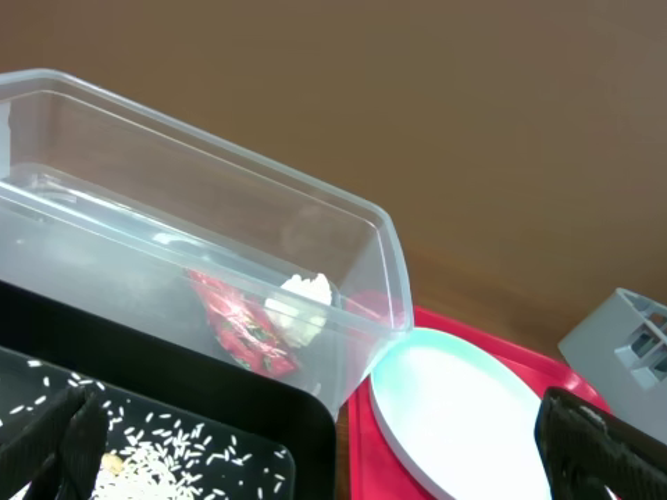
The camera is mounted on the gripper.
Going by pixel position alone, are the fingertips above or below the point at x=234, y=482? above
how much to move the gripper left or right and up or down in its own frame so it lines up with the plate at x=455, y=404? right 11.3 cm / down 21.3 cm
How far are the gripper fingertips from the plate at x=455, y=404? 32.2 cm
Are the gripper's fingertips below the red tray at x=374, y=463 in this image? no
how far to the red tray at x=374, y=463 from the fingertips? 24.0 cm
